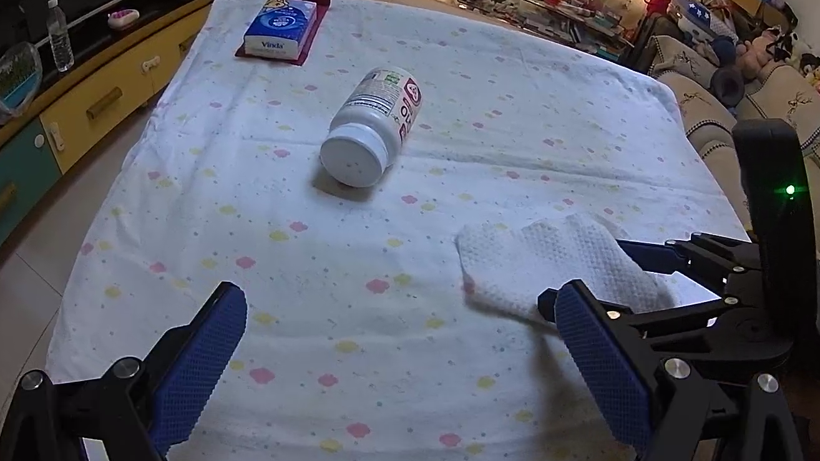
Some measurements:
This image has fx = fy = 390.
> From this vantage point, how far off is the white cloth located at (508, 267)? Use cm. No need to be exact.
22
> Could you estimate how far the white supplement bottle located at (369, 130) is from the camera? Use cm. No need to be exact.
22
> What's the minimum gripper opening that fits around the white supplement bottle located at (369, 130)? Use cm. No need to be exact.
4
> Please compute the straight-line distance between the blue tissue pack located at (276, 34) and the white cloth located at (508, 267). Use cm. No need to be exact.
27
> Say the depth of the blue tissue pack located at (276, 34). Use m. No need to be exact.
0.31
